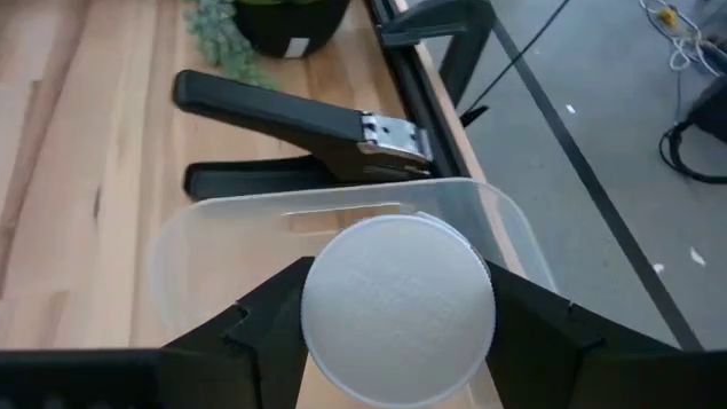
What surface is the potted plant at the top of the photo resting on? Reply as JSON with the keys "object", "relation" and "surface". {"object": "potted plant", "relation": "on", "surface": "wooden tabletop"}
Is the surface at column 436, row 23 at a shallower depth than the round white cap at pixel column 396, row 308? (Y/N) N.
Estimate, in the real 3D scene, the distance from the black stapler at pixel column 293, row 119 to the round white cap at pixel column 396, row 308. approx 116 millimeters
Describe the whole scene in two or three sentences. A black gripper holds a round white object above a clear plastic container on a light wooden table. A black hand tool with a silver metal end and a plant in a dark pot are also on the table. To the right is a grey floor with a dark line across it and some cables.
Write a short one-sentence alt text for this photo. A robot gripper holds a round white item over a clear container on a wooden table.
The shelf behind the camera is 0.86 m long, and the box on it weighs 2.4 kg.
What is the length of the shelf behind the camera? 0.86 m
